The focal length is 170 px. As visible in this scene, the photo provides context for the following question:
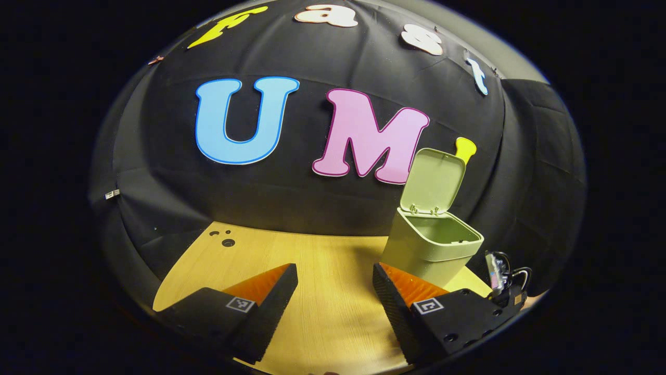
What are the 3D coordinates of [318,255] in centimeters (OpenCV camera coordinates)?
(-5.5, 24.4, 53.1)

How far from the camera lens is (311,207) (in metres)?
0.560

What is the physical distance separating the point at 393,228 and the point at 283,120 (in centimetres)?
43.4

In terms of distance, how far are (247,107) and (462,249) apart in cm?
64.0

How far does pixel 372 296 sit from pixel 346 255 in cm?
20.4

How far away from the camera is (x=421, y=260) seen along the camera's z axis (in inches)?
10.71

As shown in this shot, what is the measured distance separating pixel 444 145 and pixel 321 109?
0.461 meters

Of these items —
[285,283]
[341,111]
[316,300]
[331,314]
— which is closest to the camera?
[285,283]

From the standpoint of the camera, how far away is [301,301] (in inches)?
13.16

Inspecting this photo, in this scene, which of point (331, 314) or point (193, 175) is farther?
point (193, 175)

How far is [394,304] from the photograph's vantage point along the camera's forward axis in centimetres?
7.7

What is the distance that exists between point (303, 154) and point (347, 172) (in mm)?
145

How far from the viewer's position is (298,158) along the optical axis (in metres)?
0.459

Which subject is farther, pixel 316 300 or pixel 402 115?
pixel 402 115

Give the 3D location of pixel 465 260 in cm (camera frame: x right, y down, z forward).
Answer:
(31.2, 18.2, 27.1)

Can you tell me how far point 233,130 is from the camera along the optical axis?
370mm

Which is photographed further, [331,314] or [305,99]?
[305,99]

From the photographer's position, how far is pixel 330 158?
18.51 inches

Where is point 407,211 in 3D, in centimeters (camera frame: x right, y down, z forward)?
(20.5, 6.0, 43.2)

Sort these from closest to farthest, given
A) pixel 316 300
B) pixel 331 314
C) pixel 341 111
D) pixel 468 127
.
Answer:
pixel 331 314 < pixel 316 300 < pixel 341 111 < pixel 468 127

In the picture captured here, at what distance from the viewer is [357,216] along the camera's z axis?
607 millimetres

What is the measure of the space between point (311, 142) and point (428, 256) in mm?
424

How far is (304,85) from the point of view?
357 millimetres
